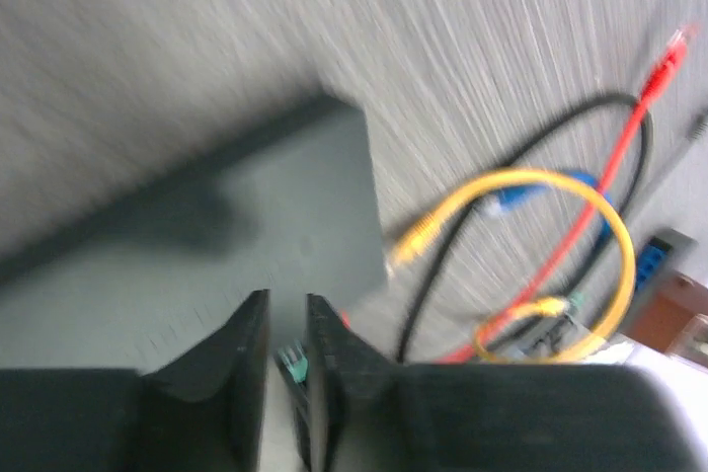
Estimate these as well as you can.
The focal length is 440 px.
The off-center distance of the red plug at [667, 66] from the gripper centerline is 23.3cm to the right.
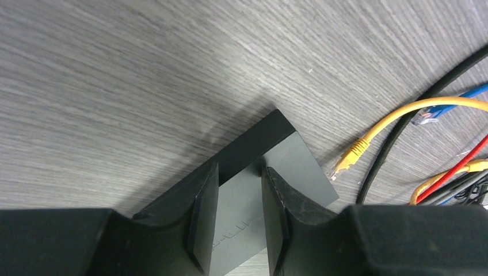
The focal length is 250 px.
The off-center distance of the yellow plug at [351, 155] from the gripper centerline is 9.1cm to the right.
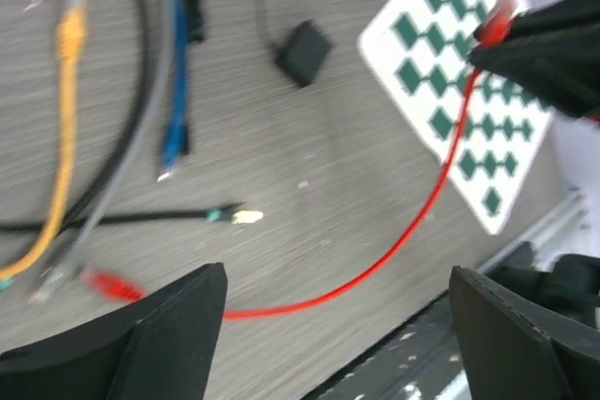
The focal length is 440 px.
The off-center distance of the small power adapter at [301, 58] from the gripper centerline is 3.5cm to the left.
